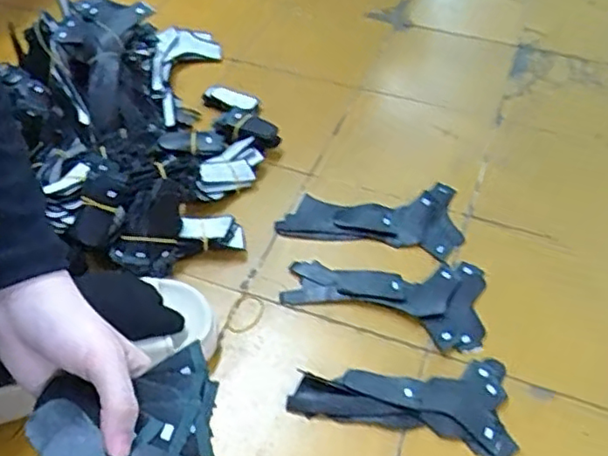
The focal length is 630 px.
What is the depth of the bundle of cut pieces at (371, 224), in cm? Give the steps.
Edge pixels: (288, 213), (462, 241)
Real size ≈ 20.8 cm
Apparent size = √((462 − 288)² + (241 − 213)²) = 176 px
Distance = focal length × real size ÷ apparent size = 630 × 20.8 ÷ 176 = 74.5 cm
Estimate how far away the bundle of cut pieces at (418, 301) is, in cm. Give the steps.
Edge pixels: (278, 297), (478, 298)
Real size ≈ 21.2 cm
Apparent size = √((478 − 278)² + (298 − 297)²) = 200 px
Distance = focal length × real size ÷ apparent size = 630 × 21.2 ÷ 200 = 66.8 cm
